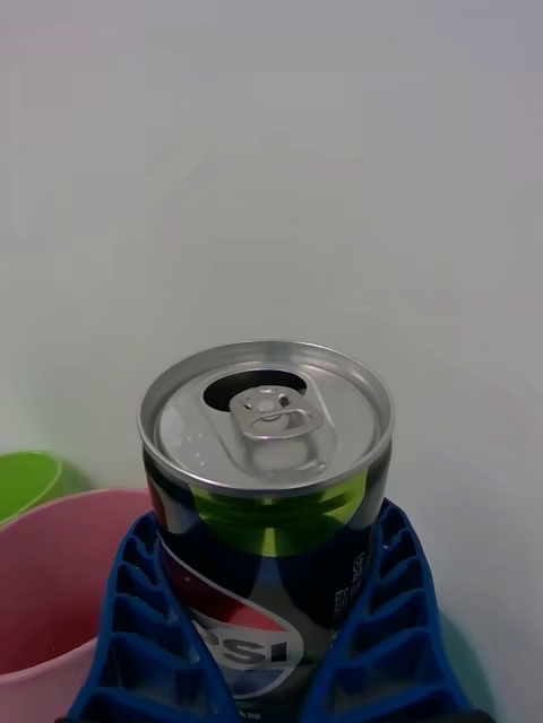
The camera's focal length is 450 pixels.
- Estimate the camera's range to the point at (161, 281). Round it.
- 0.30 metres
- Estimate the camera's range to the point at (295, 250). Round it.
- 0.24 metres
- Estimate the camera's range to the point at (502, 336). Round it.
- 0.20 metres
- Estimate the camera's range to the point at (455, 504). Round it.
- 0.23 metres
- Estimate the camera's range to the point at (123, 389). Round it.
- 0.36 metres
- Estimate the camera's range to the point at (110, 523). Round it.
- 0.36 metres
